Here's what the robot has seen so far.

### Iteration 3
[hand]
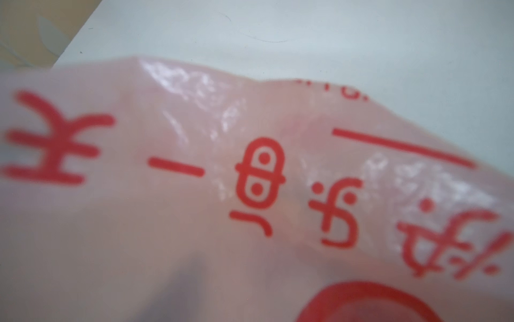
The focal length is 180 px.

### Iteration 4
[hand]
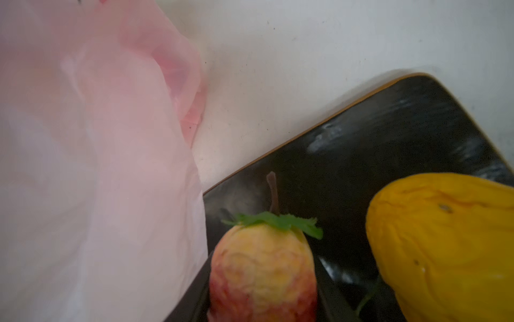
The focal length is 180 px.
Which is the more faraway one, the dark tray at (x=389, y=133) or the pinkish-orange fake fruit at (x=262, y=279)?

The dark tray

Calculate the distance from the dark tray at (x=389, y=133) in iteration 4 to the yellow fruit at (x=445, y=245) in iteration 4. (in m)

Roughly 0.07 m

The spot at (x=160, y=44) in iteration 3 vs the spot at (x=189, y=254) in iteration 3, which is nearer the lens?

The spot at (x=189, y=254) in iteration 3

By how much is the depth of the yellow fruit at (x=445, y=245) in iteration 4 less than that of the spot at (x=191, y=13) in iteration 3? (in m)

0.24 m

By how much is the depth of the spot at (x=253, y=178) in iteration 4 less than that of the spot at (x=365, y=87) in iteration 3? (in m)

0.06 m

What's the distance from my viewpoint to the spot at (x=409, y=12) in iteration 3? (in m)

Roughly 0.23 m

